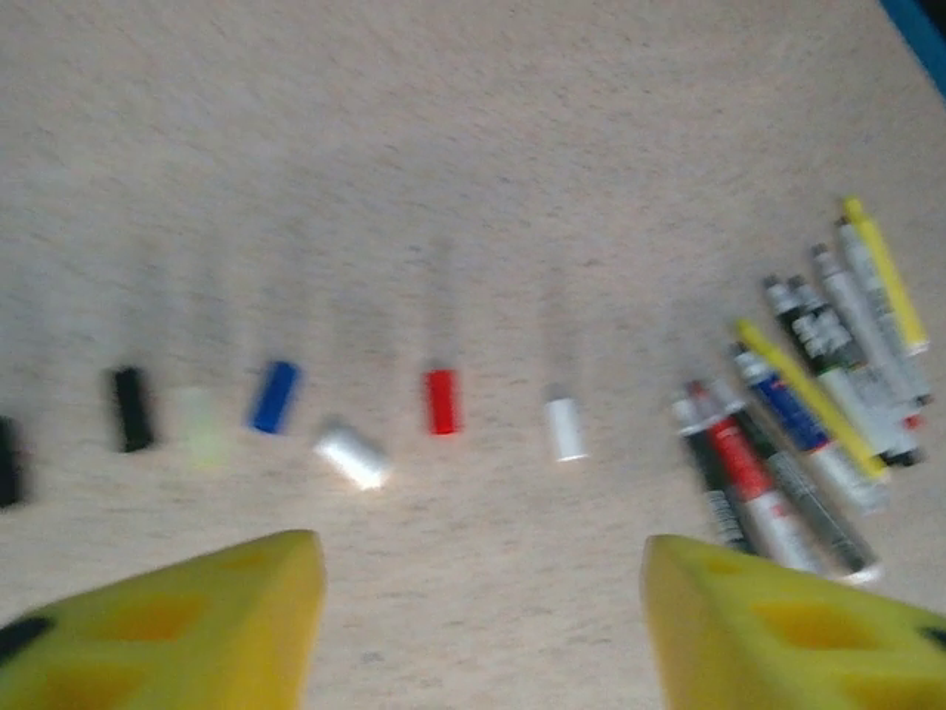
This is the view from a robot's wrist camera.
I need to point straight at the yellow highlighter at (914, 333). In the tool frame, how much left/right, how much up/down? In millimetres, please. right 284, down 85
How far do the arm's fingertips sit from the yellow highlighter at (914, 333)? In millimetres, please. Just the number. 406
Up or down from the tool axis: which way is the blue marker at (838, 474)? down
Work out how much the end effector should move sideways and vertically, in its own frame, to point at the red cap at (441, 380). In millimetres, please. left 21, down 70
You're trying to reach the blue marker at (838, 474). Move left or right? right
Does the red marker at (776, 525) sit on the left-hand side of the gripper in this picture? no
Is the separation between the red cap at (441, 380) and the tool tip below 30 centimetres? yes
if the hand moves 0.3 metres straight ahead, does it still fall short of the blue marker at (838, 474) no
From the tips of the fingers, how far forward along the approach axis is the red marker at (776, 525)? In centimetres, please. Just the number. 16.7
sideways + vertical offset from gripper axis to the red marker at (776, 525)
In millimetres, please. right 159, down 149
